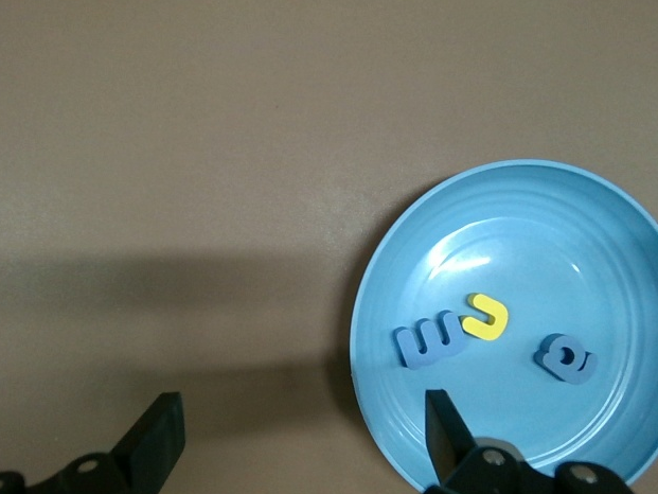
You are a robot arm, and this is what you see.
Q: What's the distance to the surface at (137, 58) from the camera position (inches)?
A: Roughly 8.8 in from the viewpoint.
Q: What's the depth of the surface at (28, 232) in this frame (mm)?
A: That's 216 mm.
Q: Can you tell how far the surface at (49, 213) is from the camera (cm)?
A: About 21.7 cm from the camera.
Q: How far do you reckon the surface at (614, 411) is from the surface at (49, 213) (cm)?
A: Somewhere around 33.6 cm.
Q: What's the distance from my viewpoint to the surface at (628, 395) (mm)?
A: I'd say 236 mm.
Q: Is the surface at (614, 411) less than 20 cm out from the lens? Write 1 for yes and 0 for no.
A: 0
